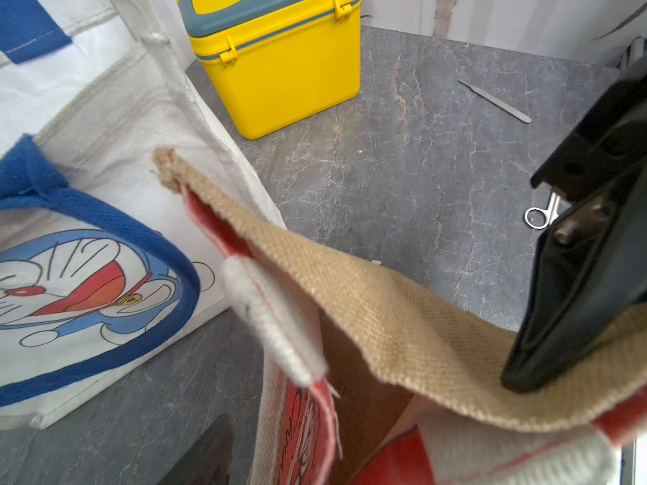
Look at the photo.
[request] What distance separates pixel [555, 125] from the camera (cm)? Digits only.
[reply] 34.6
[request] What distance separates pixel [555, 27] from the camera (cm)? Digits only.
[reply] 39.9
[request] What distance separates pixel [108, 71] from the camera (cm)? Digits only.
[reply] 12.4
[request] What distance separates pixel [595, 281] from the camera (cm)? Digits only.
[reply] 7.0
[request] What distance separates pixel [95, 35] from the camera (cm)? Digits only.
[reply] 17.7
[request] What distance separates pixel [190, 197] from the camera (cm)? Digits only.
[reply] 7.8
